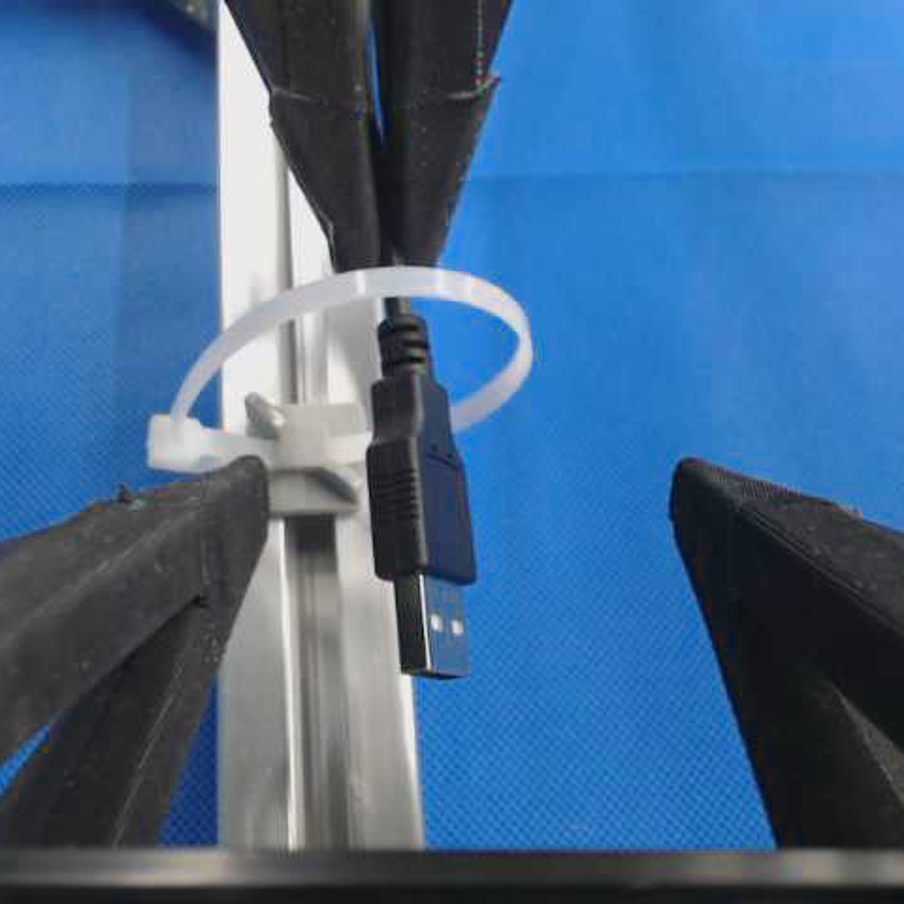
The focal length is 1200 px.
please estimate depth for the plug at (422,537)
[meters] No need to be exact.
In this image, the depth of the plug at (422,537) is roughly 0.15 m.
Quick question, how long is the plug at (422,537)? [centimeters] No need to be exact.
The longest side of the plug at (422,537) is approximately 5 cm.
